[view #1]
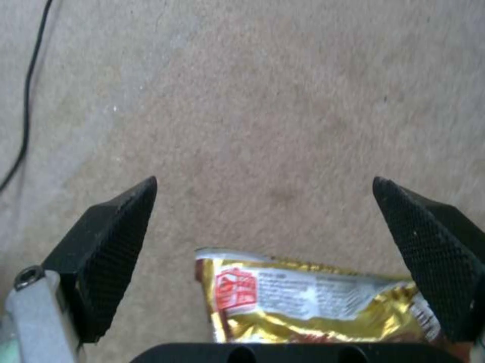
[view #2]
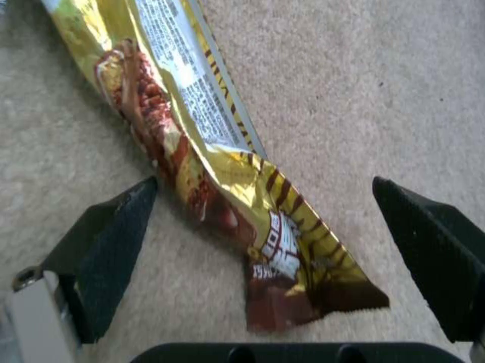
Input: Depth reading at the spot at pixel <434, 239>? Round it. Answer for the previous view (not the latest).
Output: about 3 inches
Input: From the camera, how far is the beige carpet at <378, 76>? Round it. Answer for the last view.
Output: about 8 inches
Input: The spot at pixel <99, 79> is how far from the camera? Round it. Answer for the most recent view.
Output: about 5 inches
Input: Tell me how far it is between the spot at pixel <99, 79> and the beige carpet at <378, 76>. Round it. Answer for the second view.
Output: about 8 inches
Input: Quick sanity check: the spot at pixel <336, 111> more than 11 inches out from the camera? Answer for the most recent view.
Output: no
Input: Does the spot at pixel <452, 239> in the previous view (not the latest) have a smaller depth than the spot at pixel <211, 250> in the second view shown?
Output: yes
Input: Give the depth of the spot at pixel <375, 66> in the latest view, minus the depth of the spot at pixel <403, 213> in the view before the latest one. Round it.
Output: 4 inches
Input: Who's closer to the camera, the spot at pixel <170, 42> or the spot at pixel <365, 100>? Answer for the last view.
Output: the spot at pixel <170, 42>
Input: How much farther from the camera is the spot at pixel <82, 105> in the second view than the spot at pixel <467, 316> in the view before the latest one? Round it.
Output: 2 inches
